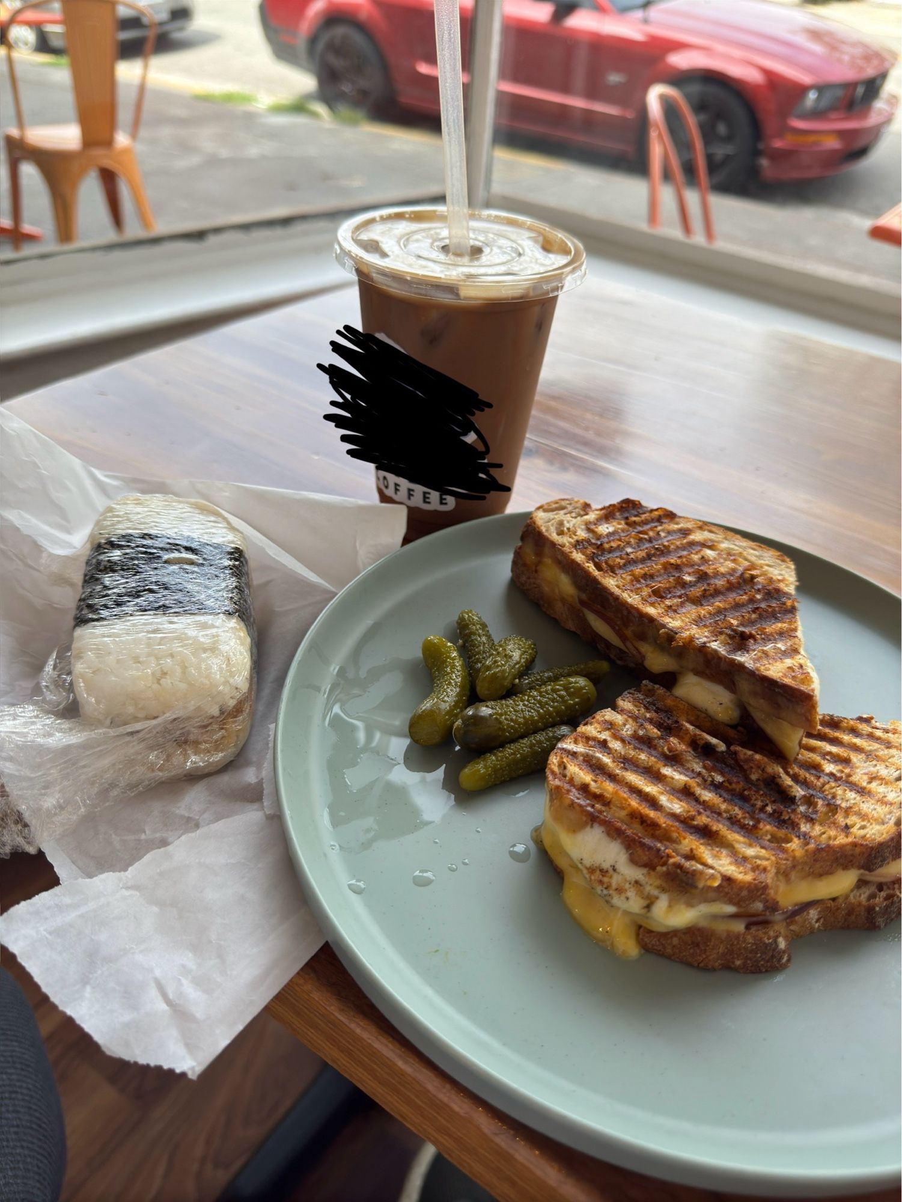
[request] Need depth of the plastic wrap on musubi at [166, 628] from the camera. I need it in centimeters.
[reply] 40.4
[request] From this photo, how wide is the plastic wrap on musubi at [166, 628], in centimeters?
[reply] 5.8
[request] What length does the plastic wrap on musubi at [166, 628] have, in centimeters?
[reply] 9.0
